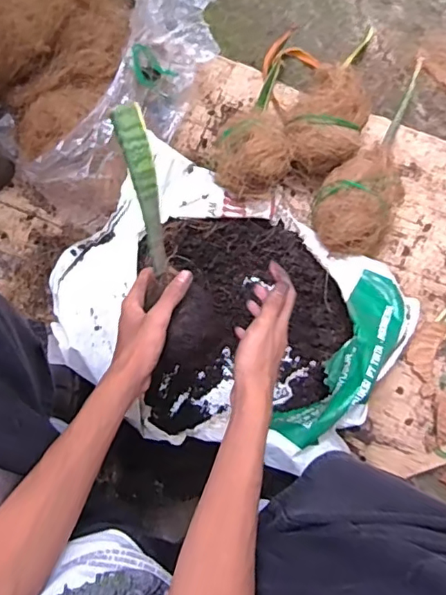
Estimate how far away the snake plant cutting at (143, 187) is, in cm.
56.0
